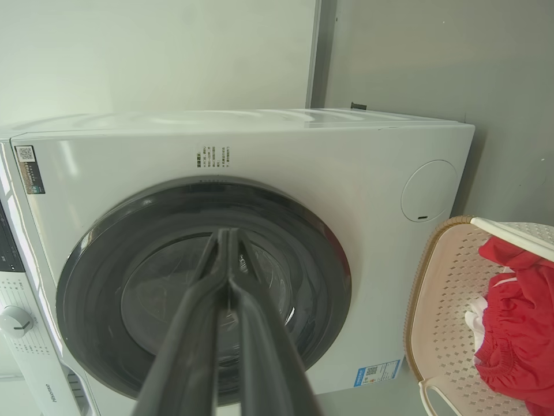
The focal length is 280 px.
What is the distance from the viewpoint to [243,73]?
0.932 meters

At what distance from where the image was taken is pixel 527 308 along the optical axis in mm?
373

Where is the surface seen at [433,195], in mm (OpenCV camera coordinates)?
(260, -19, 514)

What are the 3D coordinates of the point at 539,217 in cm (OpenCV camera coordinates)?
(36.2, 1.4, 42.9)

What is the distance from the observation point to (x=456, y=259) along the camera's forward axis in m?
0.449

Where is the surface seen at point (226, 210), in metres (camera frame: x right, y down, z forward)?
(-0.075, 0.003, 0.417)

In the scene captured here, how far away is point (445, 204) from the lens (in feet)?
1.723

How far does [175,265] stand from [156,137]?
0.706 feet

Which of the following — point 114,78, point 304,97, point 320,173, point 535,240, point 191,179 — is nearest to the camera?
point 535,240

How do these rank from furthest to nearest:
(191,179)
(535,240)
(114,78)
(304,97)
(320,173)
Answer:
(304,97)
(114,78)
(320,173)
(191,179)
(535,240)

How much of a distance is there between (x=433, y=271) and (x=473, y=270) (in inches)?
2.49

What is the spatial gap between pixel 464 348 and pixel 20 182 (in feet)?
2.375

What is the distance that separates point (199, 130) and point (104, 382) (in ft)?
1.527

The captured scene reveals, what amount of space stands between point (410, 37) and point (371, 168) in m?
0.390

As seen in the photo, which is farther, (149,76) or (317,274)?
(149,76)

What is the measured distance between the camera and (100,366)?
437 millimetres

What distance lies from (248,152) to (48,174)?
0.275 metres

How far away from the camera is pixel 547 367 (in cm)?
36.6

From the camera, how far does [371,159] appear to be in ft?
1.525

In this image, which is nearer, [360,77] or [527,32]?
[527,32]

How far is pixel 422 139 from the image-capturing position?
18.68 inches

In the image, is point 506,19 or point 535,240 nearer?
point 535,240

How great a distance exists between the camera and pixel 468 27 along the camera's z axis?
0.533m
